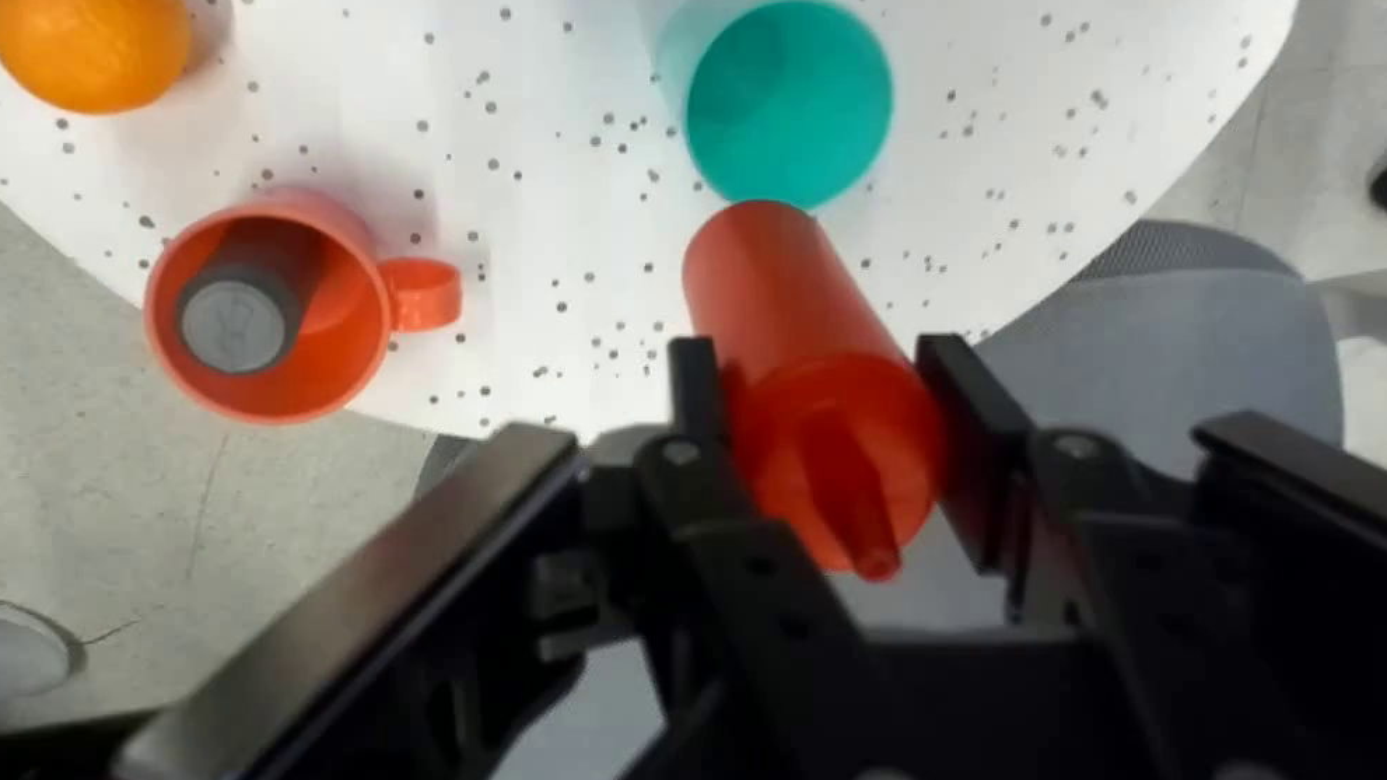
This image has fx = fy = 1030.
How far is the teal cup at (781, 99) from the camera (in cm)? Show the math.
Actual span ≈ 4.7 cm
Opposite edges: (689, 89), (892, 112)
Apparent span = √((892 - 689)² + (112 - 89)²) = 204 px
Distance = focal length × actual span / apparent span = 1030 × 4.7 / 204 = 23.7 cm
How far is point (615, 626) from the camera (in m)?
0.122
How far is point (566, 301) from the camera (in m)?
0.302
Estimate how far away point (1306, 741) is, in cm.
7.5
